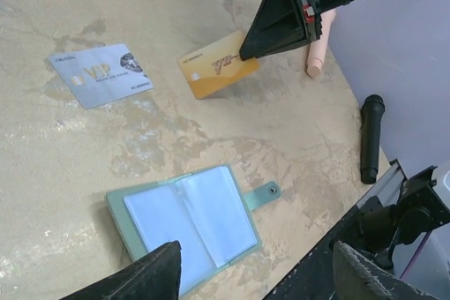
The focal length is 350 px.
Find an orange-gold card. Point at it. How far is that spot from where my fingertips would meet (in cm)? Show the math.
Where the fingertips would meet: pixel (255, 248), depth ~ 14.8 cm
Orange-gold card: pixel (213, 67), depth ~ 40.9 cm
Ahead = object depth - fingertip depth = 40.9 - 14.8 = 26.1 cm
Right of the fingertips ~ -6.5 cm
Down from the fingertips ~ -17.2 cm
Straight-line distance = sqrt(ahead**2 + right**2 + down**2) = sqrt(26.1**2 + (-6.5)**2 + (-17.2)**2) = 31.9 cm
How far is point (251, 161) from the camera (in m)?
0.440
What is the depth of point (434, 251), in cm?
76.3
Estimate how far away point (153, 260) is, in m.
0.116
